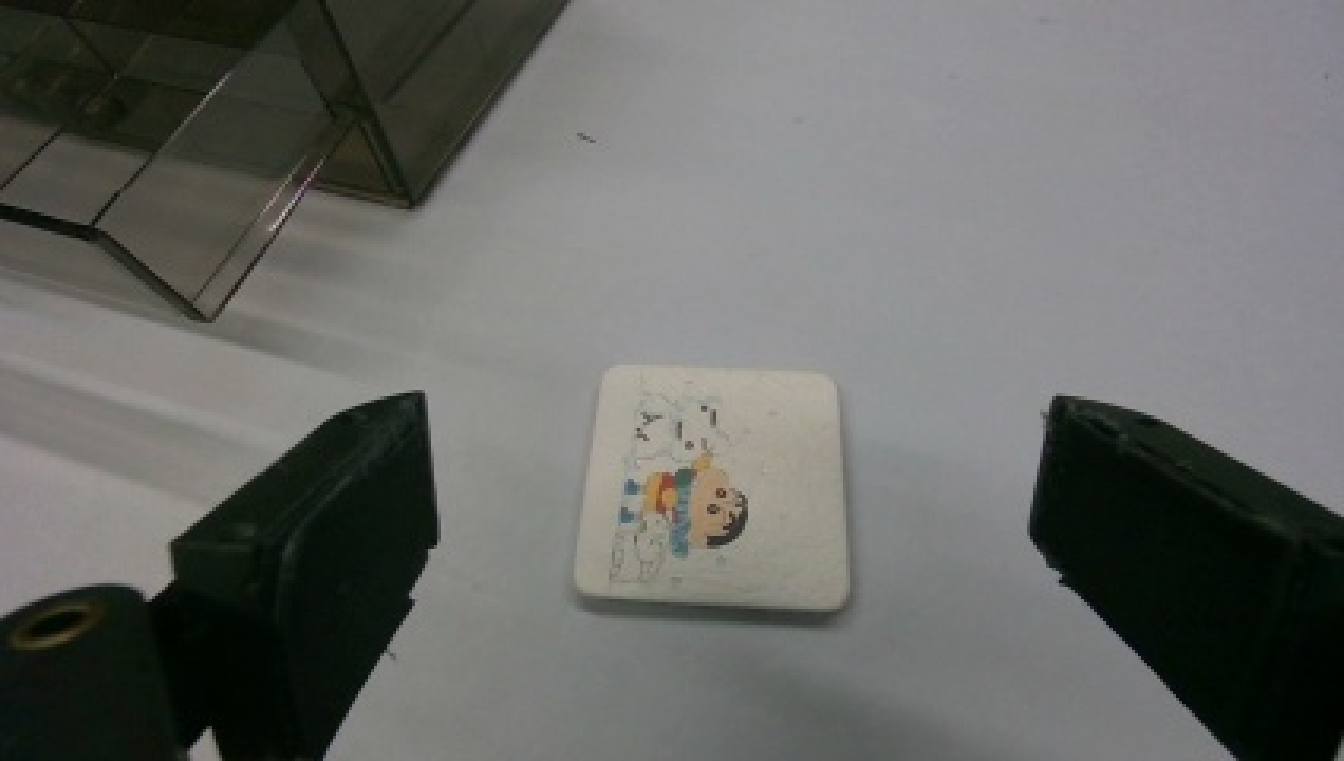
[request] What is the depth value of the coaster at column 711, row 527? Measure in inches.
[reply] The depth of the coaster at column 711, row 527 is 6 in.
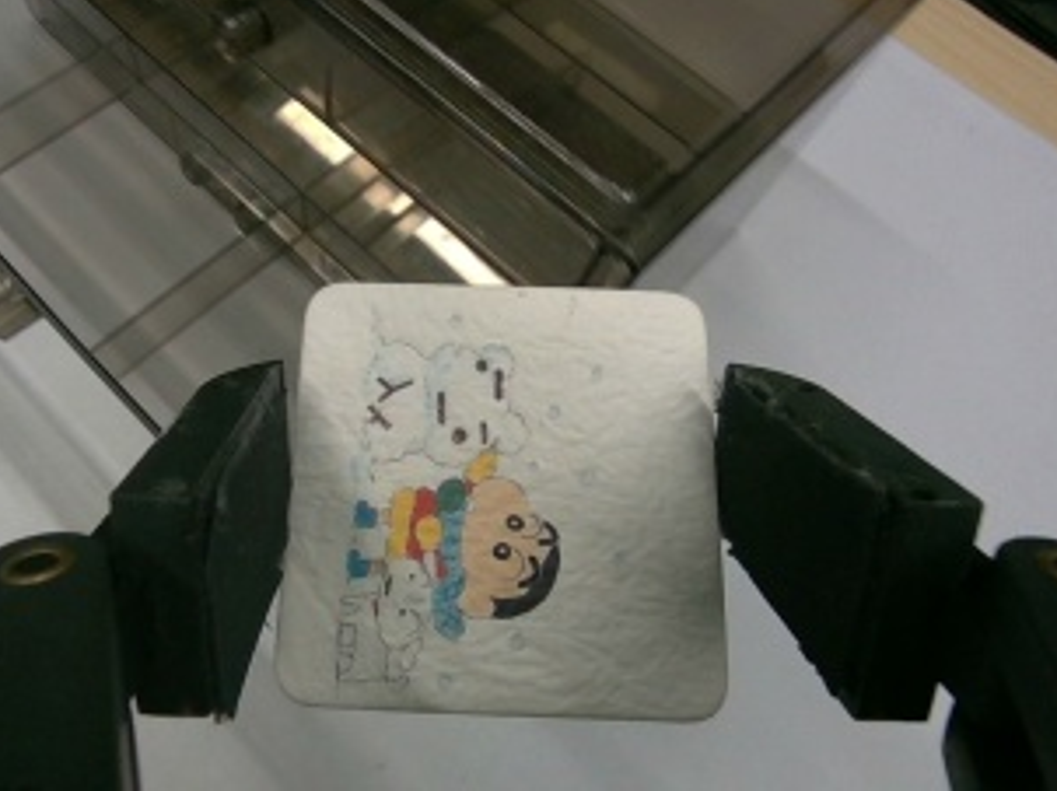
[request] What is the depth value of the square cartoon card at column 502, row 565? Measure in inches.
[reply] The depth of the square cartoon card at column 502, row 565 is 3 in.
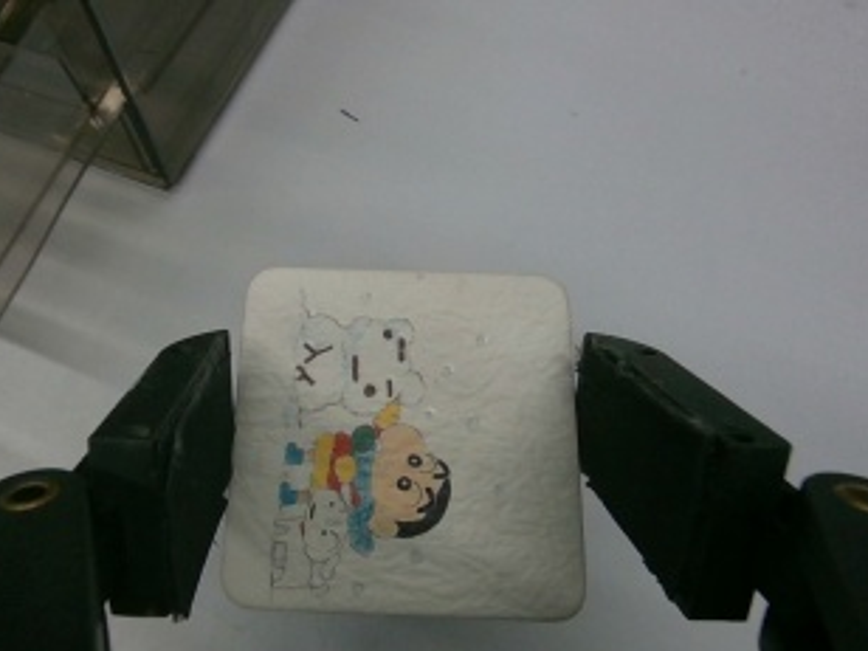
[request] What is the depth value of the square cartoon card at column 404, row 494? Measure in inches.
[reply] The depth of the square cartoon card at column 404, row 494 is 3 in.
